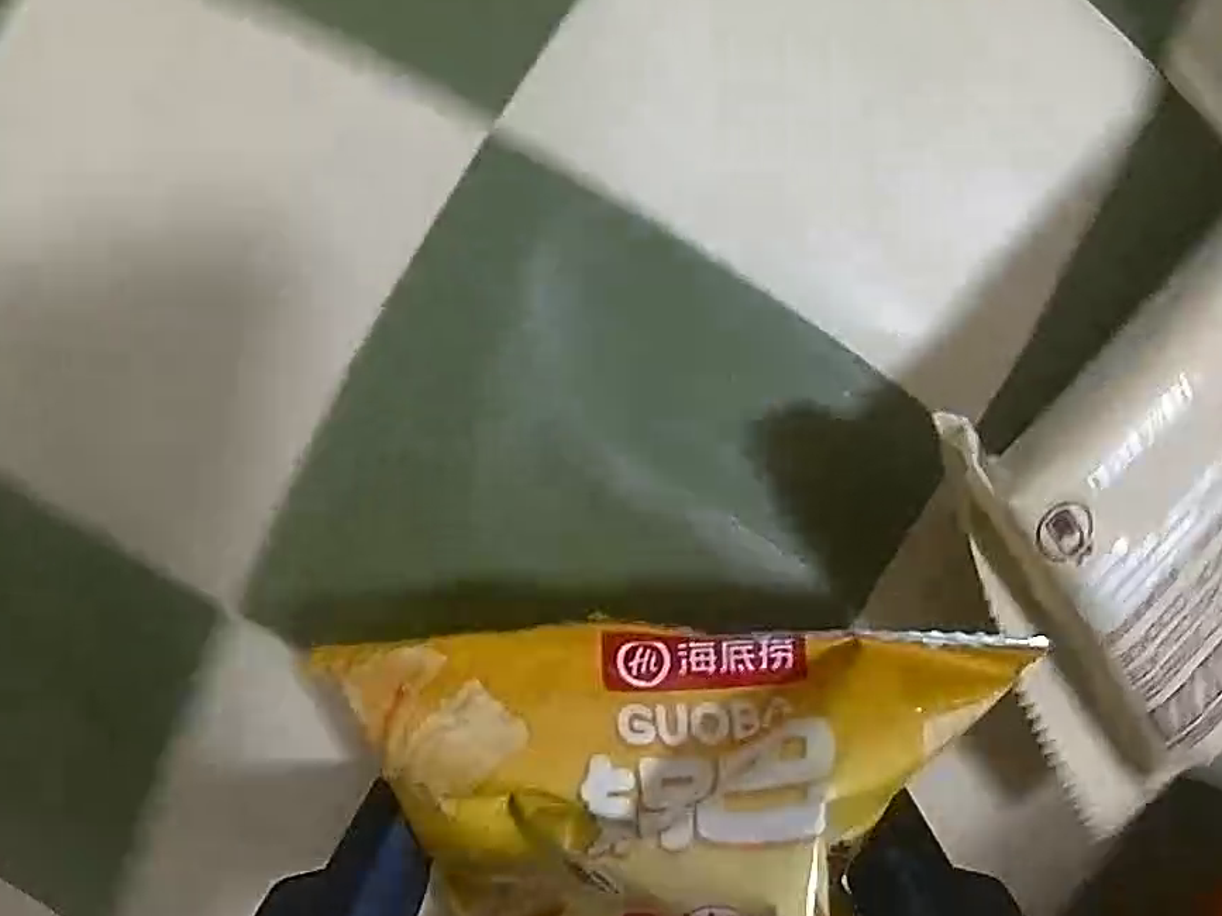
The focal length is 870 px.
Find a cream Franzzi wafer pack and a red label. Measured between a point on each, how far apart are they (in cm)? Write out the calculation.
Cream Franzzi wafer pack: at (1139, 482), depth ≈ 10.0 cm
Red label: at (639, 661), depth ≈ 9.0 cm
Offset across the image ≈ 6.9 cm
Depth offset = 10.0 - 9.0 = 1.0 cm
Total distance = √(offset across the image² + depth offset²) = √(6.9² + 1.0²) = 7.0 cm
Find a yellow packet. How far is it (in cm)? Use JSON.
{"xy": [630, 806], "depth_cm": 8.9}
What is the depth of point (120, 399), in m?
0.086
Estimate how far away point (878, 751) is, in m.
0.086
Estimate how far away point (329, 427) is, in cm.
9.0
